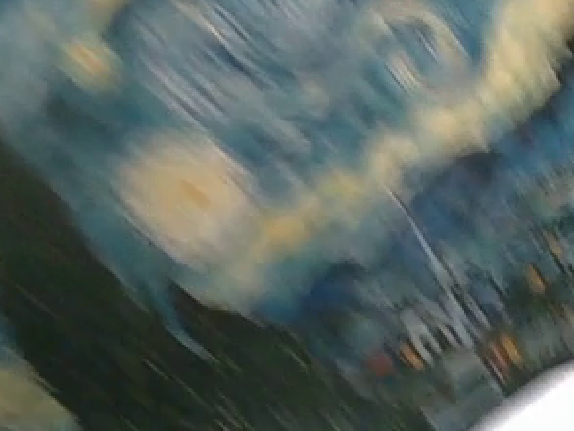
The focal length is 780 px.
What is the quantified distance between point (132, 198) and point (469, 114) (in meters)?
0.100

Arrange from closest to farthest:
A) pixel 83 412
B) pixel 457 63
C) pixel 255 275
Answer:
pixel 83 412 < pixel 255 275 < pixel 457 63

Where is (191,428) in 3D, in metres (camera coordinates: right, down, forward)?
(-0.022, 0.049, 0.180)

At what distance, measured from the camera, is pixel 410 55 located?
0.227m

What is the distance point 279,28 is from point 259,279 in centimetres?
6.9

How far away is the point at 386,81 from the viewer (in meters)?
0.222

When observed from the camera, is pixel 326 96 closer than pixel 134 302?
No

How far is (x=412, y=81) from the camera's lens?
0.225m

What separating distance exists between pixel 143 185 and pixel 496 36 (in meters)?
0.119

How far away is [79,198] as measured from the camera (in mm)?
187

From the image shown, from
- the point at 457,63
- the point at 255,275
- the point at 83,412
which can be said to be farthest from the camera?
the point at 457,63

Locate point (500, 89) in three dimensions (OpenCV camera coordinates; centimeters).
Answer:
(6.5, -3.9, 23.4)

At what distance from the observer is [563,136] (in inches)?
9.35

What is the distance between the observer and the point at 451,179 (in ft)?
0.722

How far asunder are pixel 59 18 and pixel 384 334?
0.109 metres

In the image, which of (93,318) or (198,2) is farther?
(198,2)

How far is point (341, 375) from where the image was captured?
19.4 centimetres

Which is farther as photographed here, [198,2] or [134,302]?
[198,2]

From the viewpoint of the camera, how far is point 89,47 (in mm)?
198

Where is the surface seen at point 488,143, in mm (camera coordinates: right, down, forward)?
(60, -21, 228)

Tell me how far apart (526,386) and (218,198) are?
0.099m

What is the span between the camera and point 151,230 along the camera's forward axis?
7.50 inches
